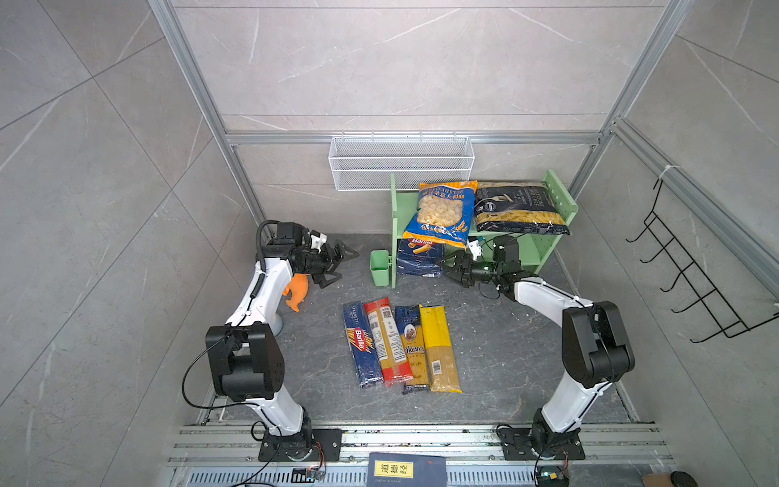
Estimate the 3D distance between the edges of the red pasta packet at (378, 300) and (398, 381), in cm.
26.4
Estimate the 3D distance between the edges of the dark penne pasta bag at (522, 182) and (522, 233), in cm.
18.3
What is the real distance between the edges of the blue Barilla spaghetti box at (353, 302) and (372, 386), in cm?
26.9
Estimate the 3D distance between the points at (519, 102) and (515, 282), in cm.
54.5
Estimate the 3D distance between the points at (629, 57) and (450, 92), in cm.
47.4
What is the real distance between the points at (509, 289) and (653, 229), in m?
0.44
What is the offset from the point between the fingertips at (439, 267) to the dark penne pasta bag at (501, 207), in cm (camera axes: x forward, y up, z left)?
-4.6, 17.0, -17.0
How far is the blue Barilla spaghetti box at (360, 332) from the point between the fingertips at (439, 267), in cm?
31.1
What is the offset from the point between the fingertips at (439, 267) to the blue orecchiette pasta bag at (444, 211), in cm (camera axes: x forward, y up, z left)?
-5.9, 15.9, -0.7
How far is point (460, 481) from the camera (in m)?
0.71
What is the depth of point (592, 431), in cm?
78.5
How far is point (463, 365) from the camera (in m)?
0.88
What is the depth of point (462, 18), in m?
0.71
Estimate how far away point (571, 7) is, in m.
0.71
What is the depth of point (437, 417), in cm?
79.8
